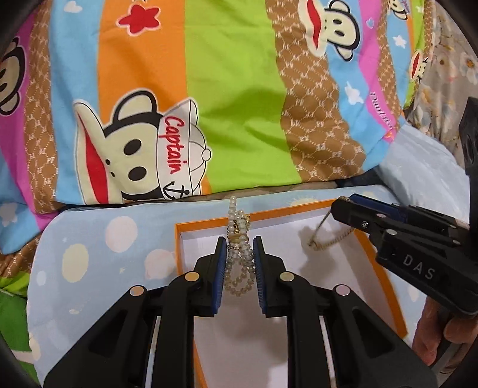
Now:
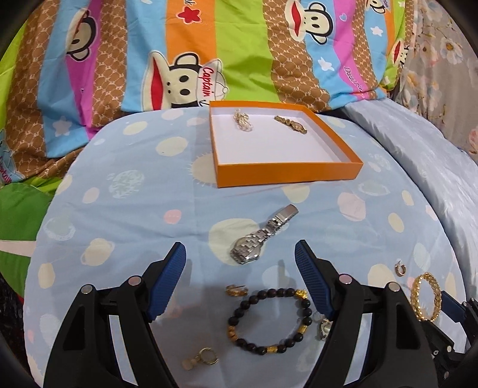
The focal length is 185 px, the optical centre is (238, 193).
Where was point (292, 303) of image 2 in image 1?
out of view
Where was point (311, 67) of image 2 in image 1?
[337, 101]
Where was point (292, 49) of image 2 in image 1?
[311, 71]
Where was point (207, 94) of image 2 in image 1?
[176, 168]
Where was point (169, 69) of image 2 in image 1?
[105, 133]
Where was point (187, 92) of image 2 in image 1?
[141, 174]
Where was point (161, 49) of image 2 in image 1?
[89, 97]
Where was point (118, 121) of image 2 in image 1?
[55, 228]
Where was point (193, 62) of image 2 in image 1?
[148, 107]
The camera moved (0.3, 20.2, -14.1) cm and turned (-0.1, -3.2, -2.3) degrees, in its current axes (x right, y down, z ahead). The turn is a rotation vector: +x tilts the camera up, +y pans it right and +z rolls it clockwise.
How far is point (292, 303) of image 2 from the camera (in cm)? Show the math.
In image 1: out of view, so can't triangulate
Estimated depth ≈ 12.8 cm
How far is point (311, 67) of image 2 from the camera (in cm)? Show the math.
In image 1: (337, 101)
Lens distortion: too large to triangulate
Estimated depth ≈ 42.6 cm
